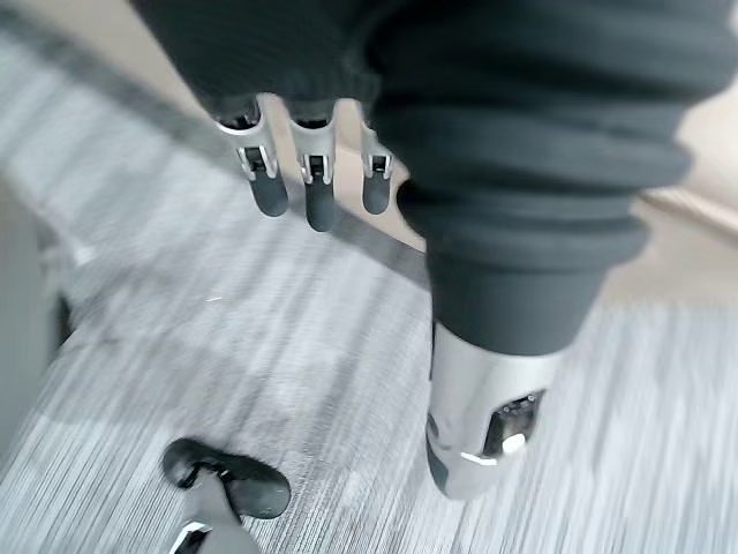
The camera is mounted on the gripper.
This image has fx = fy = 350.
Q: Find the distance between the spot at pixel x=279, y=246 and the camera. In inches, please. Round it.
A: 23
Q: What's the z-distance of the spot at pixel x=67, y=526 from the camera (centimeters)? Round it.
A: 47
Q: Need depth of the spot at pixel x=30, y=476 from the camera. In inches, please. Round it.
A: 18
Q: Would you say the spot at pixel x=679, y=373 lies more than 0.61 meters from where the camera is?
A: Yes
